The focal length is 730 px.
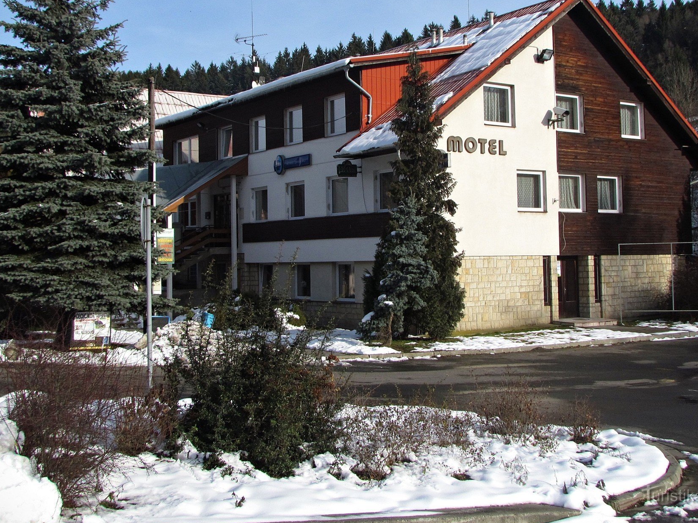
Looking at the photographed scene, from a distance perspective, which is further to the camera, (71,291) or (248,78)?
(248,78)

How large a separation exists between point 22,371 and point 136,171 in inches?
538

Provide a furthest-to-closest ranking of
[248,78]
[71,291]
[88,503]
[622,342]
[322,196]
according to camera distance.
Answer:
[248,78], [322,196], [622,342], [71,291], [88,503]

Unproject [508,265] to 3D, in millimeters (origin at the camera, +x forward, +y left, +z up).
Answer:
(24184, -5285, -142)

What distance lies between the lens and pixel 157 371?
1514 centimetres

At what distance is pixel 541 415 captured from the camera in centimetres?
949

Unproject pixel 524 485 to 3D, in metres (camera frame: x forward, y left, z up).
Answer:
(6.65, -1.58, -2.01)

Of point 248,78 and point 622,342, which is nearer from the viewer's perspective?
point 622,342

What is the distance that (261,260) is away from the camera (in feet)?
98.0

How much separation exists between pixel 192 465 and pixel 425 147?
15.2m

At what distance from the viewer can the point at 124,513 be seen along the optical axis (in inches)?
211

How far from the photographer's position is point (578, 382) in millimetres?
14040

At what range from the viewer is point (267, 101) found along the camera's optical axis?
29270 mm

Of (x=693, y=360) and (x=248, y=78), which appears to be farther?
(x=248, y=78)

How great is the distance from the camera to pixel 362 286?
24983 millimetres

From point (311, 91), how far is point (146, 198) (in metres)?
10.6

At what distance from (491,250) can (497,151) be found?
3.28m

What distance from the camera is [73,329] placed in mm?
16860

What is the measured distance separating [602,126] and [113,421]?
24.4 meters

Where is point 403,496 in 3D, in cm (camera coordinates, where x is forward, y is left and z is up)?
(623, -46, -197)

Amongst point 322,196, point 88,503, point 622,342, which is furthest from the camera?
point 322,196

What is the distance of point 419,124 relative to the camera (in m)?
20.6

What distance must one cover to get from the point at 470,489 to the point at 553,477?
1000mm
